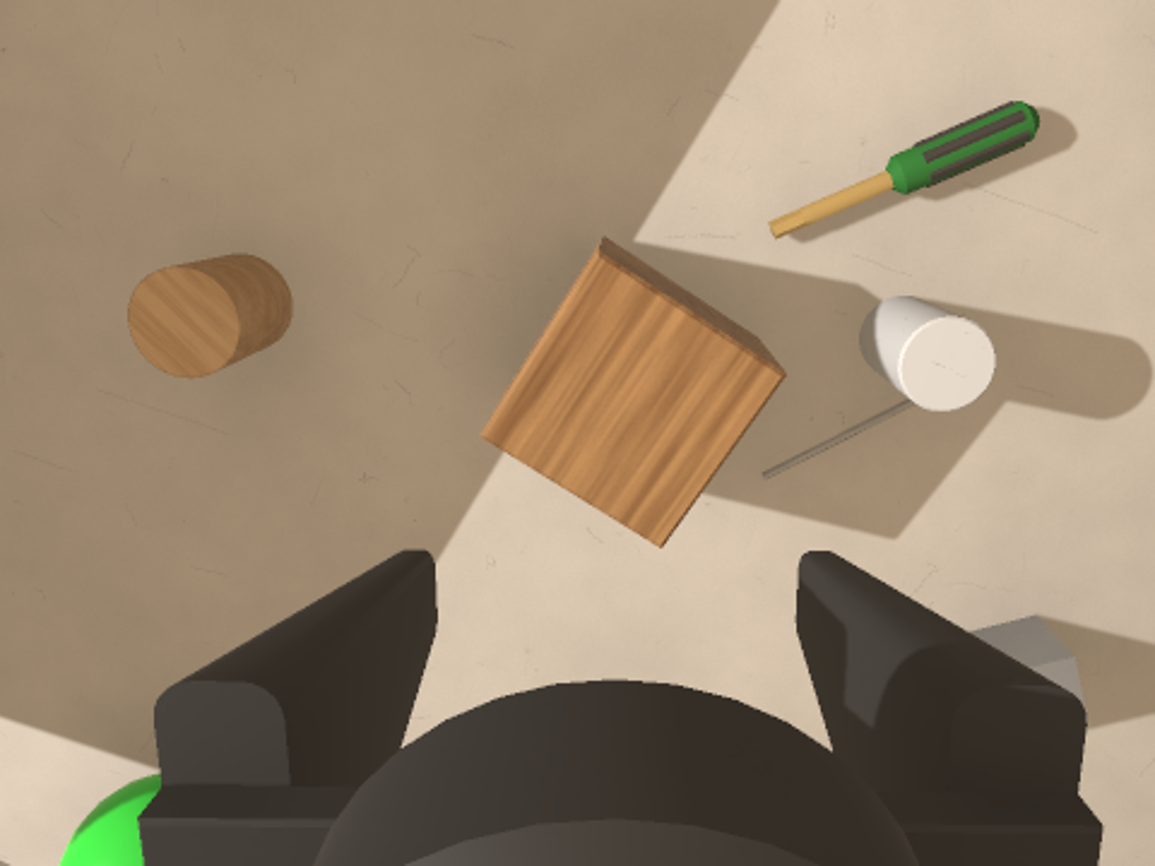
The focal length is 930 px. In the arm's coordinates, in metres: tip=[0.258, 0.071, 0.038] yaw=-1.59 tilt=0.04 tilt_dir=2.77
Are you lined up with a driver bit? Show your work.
Driver bit: at (838, 439)
Where the gripper would land: (620, 449)
Offset right in the image: about 0.072 m
Offset up in the image: about -0.013 m
Image right, in the arm's axes = (cos(yaw), sin(yaw)) = (cos(-1.59), sin(-1.59)) = (-0.019, -1.000)
Image up, in the arm's axes = (-sin(yaw), cos(yaw)) = (1.000, -0.019)
Move = offset right * image right + offset up * image up = 0.072 * (-0.019, -1.000) + (-0.013) * (1.000, -0.019) = (-0.014, -0.072) m
New position = tip + move = (0.258, 0.071) + (-0.014, -0.072) = (0.244, -0.001) m
Length of the move = sqrt((-0.014)^2 + (-0.072)^2) = 0.073 m
Lined up (within 0.02 m)? 0.073 >= 0.02, so no
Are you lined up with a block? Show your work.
Block: at (634, 395)
Where the gripper would land: (620, 449)
Offset right in the image: about 0.004 m
Offset up in the image: about 0.015 m
Image right, in the arm's axes = (cos(yaw), sin(yaw)) = (cos(-1.59), sin(-1.59)) = (-0.019, -1.000)
Image up, in the arm's axes = (-sin(yaw), cos(yaw)) = (1.000, -0.019)
Move = offset right * image right + offset up * image up = 0.004 * (-0.019, -1.000) + 0.015 * (1.000, -0.019) = (0.015, -0.004) m
New position = tip + move = (0.258, 0.071) + (0.015, -0.004) = (0.273, 0.067) m
Length of the move = sqrt(0.015^2 + (-0.004)^2) = 0.016 m
Lined up (within 0.02 m)? 0.016 < 0.02, so yes
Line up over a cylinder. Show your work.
Cylinder: at (927, 352)
Where the gripper would land: (620, 449)
Offset right in the image: about 0.085 m
Offset up in the image: about 0.025 m
Image right, in the arm's axes = (cos(yaw), sin(yaw)) = (cos(-1.59), sin(-1.59)) = (-0.019, -1.000)
Image up, in the arm's axes = (-sin(yaw), cos(yaw)) = (1.000, -0.019)
Move = offset right * image right + offset up * image up = 0.085 * (-0.019, -1.000) + 0.025 * (1.000, -0.019) = (0.023, -0.085) m
New position = tip + move = (0.258, 0.071) + (0.023, -0.085) = (0.281, -0.014) m
Length of the move = sqrt(0.023^2 + (-0.085)^2) = 0.088 m
Lined up already (within 0.02 m)? 0.088 >= 0.02, so no
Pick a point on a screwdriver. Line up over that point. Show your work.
Screwdriver: at (930, 162)
Where the gripper would land: (620, 449)
Offset right in the image: about 0.091 m
Offset up in the image: about 0.075 m
Image right, in the arm's axes = (cos(yaw), sin(yaw)) = (cos(-1.59), sin(-1.59)) = (-0.019, -1.000)
Image up, in the arm's axes = (-sin(yaw), cos(yaw)) = (1.000, -0.019)
Move = offset right * image right + offset up * image up = 0.091 * (-0.019, -1.000) + 0.075 * (1.000, -0.019) = (0.073, -0.092) m
New position = tip + move = (0.258, 0.071) + (0.073, -0.092) = (0.331, -0.021) m
Length of the move = sqrt(0.073^2 + (-0.092)^2) = 0.117 m
Lined up already (within 0.02 m)? 0.117 >= 0.02, so no
